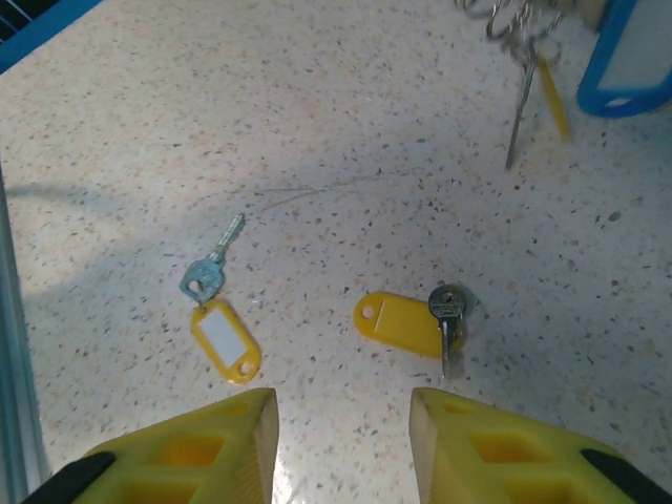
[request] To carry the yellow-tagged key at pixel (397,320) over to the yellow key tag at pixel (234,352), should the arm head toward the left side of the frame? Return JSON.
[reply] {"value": "yes"}
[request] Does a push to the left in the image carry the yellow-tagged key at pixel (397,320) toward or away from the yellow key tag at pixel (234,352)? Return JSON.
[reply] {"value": "toward"}
